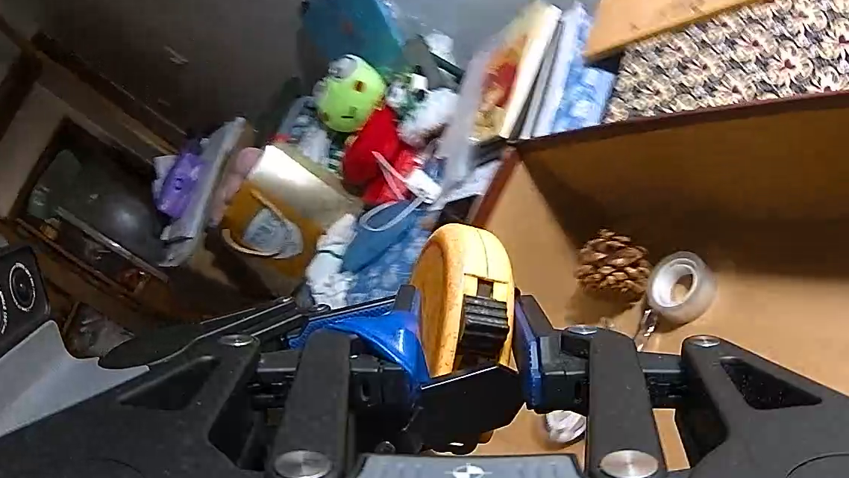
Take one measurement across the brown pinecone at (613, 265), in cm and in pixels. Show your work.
Actual size ≈ 3.6 cm
Edges: (609, 292), (619, 235)
Size in pixels = √((619 - 609)² + (292 - 235)²) = 58 px
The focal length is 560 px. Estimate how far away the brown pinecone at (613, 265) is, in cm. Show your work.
Depth = focal length × actual size / size in pixels = 560 × 3.6 / 58 = 34.8 cm
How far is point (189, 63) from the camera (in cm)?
145.7
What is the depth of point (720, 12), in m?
0.44
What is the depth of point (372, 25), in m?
0.85
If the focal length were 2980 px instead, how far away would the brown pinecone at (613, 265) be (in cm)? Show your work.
Depth = focal length × actual size / size in pixels = 2980 × 3.6 / 58 = 185.0 cm
